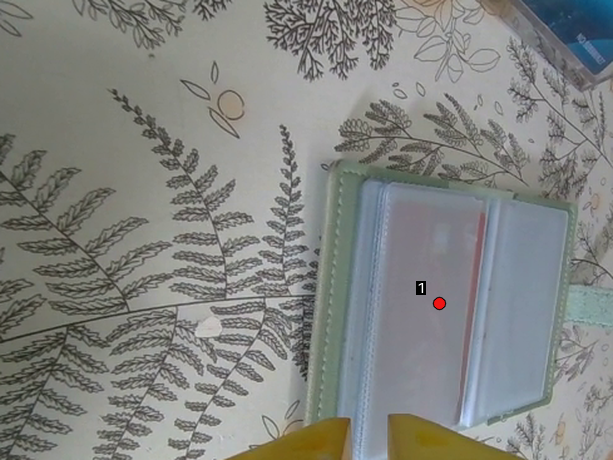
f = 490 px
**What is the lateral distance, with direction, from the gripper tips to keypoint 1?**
26 mm to the right

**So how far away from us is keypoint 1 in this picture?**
176 mm

